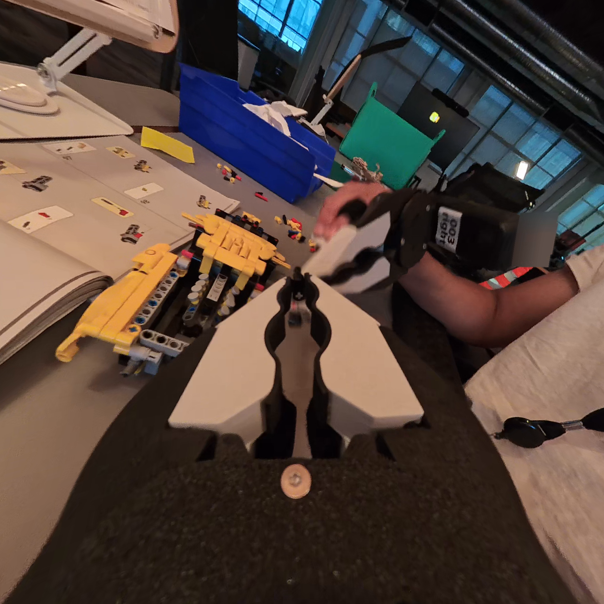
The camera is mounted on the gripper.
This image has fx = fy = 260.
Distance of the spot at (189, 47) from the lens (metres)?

1.002

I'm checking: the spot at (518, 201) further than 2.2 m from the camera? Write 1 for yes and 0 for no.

0

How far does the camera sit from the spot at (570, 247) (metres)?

4.190

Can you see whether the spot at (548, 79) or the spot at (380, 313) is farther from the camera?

spot at (548, 79)

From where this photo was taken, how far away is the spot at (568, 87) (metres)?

4.083

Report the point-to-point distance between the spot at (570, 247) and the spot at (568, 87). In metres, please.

2.517

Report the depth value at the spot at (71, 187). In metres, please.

0.259

